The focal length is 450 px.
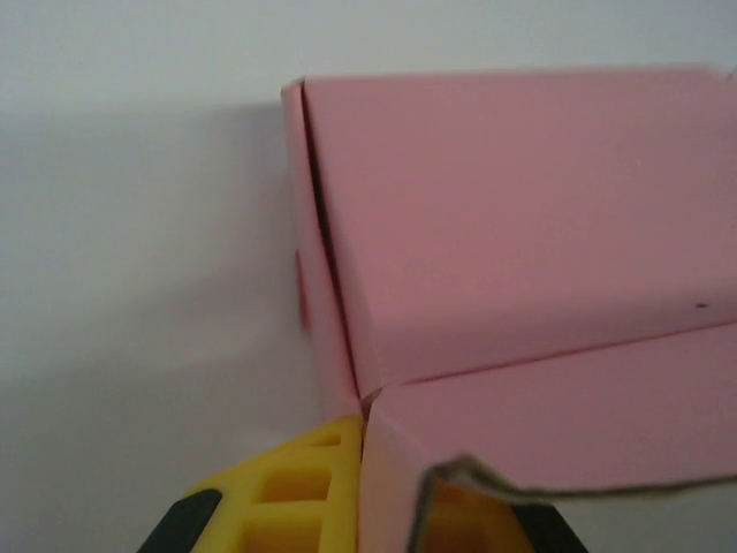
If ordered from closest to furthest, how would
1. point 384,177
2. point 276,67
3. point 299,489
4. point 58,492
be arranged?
point 299,489
point 58,492
point 384,177
point 276,67

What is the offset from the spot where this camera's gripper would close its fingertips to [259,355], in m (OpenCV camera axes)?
(-0.032, -0.012, 0.035)

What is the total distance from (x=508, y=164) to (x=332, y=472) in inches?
4.39

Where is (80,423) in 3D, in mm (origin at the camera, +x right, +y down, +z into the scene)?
(-69, 35, 108)

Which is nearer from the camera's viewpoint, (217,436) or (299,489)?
(299,489)

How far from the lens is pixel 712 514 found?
15.8 cm

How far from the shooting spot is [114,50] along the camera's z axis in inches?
5.90

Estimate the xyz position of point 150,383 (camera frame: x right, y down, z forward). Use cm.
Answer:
(-5.5, 2.8, 11.6)

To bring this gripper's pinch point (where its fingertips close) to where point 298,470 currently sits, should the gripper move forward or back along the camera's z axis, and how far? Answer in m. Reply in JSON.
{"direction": "back", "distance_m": 0.022}

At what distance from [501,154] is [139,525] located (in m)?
0.143

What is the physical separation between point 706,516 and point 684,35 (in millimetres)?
295

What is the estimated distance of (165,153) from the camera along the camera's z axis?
14.2 centimetres

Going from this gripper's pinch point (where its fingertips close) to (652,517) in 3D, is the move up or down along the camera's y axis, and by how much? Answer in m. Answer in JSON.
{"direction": "down", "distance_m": 0.047}

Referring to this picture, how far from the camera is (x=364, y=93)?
154 mm

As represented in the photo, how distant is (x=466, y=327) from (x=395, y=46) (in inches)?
5.68

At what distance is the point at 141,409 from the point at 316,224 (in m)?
0.068

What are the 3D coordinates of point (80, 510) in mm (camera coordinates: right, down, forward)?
(-64, 53, 101)

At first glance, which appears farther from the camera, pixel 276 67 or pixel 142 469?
pixel 276 67

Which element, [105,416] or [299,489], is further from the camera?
[105,416]

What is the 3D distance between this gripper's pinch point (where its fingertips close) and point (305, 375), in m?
0.042

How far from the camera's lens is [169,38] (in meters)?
0.159

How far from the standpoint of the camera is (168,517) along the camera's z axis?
0.189 ft

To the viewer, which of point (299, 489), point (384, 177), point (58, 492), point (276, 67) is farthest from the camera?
point (276, 67)

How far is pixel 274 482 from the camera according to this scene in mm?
70

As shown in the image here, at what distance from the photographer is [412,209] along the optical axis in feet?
0.411

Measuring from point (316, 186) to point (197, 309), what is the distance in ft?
0.165

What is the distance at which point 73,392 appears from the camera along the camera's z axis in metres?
0.110
